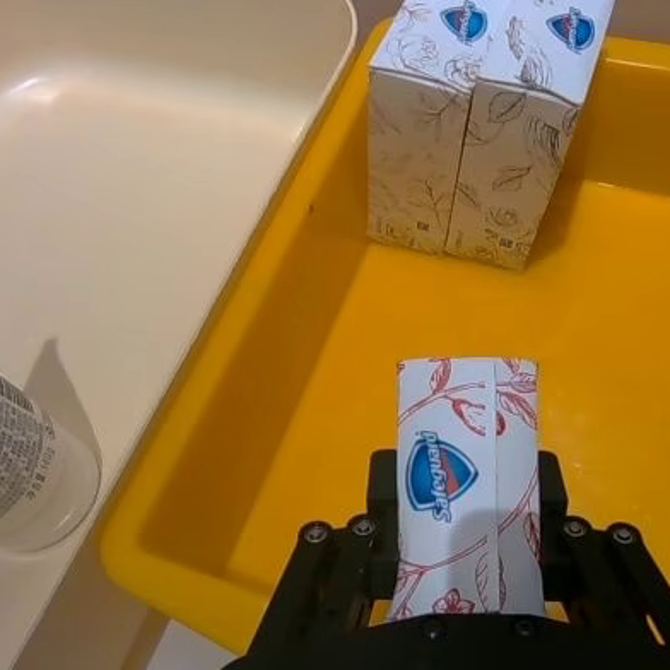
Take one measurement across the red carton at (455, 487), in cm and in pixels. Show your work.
Real size ≈ 3.2 cm
Edges: (396, 489), (536, 485)
Apparent size = sqrt((536 - 396)^2 + (489 - 485)^2) = 140 px
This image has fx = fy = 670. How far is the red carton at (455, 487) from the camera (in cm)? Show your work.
Depth = focal length * real size / apparent size = 670 * 3.2 / 140 = 15.3 cm
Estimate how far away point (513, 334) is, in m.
0.283
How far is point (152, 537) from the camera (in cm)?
18.7
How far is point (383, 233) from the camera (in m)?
0.297
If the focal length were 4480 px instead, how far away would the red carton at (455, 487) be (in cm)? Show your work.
Depth = focal length * real size / apparent size = 4480 * 3.2 / 140 = 102.4 cm
